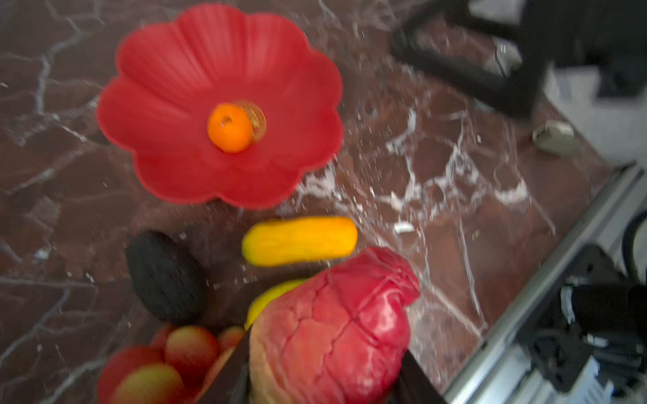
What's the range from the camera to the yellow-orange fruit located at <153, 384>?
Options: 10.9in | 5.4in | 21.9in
5.4in

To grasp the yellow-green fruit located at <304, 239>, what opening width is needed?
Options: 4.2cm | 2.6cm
4.2cm

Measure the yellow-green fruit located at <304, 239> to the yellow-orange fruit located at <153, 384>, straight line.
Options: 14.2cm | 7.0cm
14.2cm

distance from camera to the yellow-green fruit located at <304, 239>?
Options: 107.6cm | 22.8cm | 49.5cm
22.8cm

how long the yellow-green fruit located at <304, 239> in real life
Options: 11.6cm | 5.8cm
11.6cm

